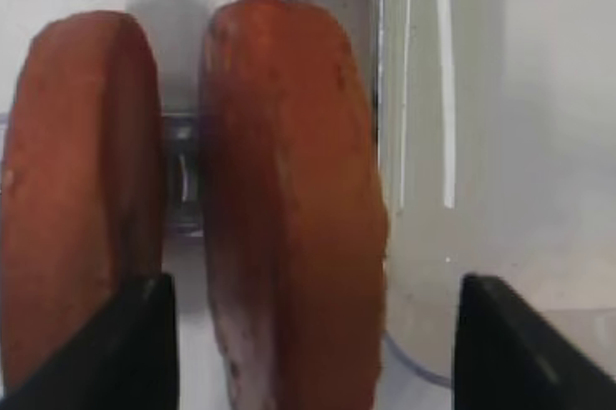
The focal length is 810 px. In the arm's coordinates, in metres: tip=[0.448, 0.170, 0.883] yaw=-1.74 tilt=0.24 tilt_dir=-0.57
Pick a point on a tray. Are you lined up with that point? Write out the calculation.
Tray: at (578, 7)
Where the gripper would land: (316, 295)
Error right in the picture ≈ 0.082 m
Error up in the picture ≈ 0.042 m
Picture right, in the arm's axes = (cos(yaw), sin(yaw)) = (cos(-1.74), sin(-1.74)) = (-0.168, -0.986)
Picture up, in the arm's axes = (-sin(yaw), cos(yaw)) = (0.986, -0.168)
Move = error right * picture right + error up * picture up = 0.082 * (-0.168, -0.986) + 0.042 * (0.986, -0.168) = (0.028, -0.088) m
Target = tip + move = (0.448, 0.170) + (0.028, -0.088) = (0.476, 0.082) m
Distance to move = sqrt(0.028^2 + (-0.088)^2) = 0.092 m
Lined up (within 0.02 m)? 0.092 >= 0.02, so no
